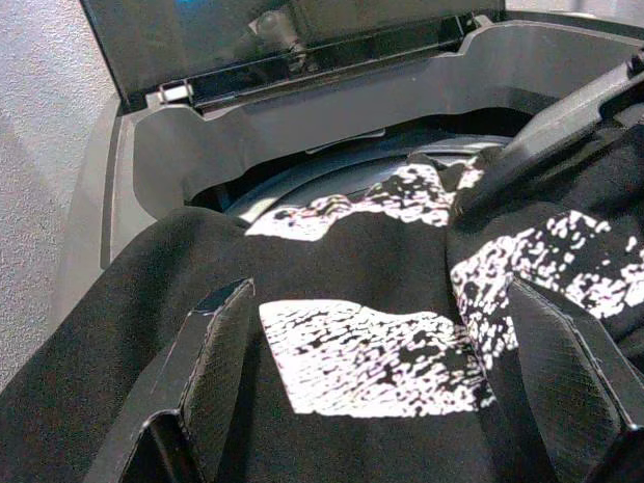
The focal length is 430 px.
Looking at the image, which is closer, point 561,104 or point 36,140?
point 561,104

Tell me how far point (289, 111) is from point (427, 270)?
339 millimetres

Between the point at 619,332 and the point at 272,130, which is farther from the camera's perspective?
the point at 272,130

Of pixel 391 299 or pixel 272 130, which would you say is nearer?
pixel 391 299

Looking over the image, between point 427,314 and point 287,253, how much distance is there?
0.180 feet

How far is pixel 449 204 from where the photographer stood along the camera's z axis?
17.1 centimetres

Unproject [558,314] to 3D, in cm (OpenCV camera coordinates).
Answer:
(4.8, 1.5, 8.5)

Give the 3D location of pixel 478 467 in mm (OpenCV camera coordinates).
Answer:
(41, 59, 109)

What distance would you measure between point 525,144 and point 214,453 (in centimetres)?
12.9

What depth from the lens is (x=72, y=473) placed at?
9.0 centimetres

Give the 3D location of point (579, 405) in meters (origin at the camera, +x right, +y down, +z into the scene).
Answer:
(0.046, 0.029, 0.075)

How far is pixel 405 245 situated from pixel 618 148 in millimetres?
77

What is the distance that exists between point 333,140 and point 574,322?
1.388ft

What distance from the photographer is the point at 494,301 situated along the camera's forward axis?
13.0cm

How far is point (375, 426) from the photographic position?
115mm

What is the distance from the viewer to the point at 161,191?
0.305m

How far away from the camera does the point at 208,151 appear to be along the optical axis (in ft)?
1.404

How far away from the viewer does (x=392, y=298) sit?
14.5 cm

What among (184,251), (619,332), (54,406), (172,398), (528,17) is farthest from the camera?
(528,17)

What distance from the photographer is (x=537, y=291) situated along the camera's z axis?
0.320ft

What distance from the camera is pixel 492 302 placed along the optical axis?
0.131 metres

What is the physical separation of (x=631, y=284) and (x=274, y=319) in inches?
4.20

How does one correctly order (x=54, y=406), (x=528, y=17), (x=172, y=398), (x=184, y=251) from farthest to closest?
(x=528, y=17), (x=184, y=251), (x=54, y=406), (x=172, y=398)
